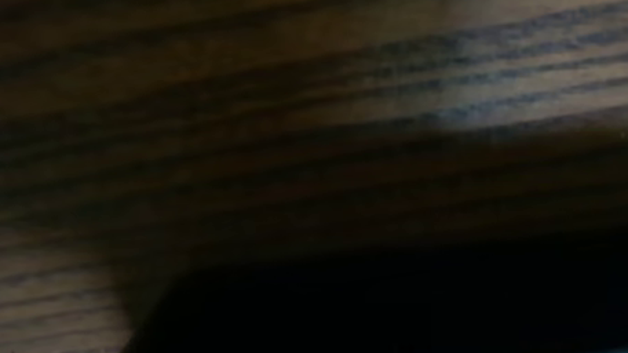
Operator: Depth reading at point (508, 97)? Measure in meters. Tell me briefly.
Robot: 0.096 meters, roughly.
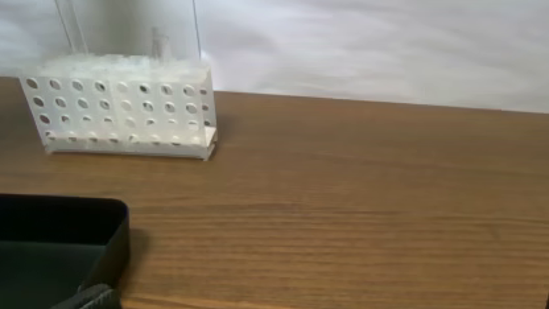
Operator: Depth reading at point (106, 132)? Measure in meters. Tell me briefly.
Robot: 0.494 meters, roughly.
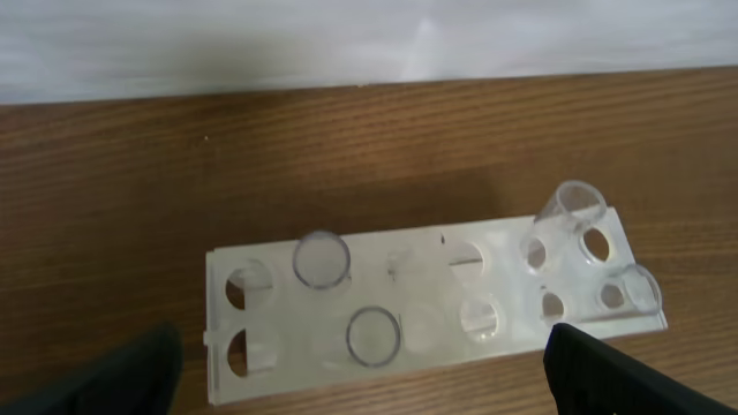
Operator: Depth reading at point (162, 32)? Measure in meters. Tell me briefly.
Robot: 0.220 meters, roughly.
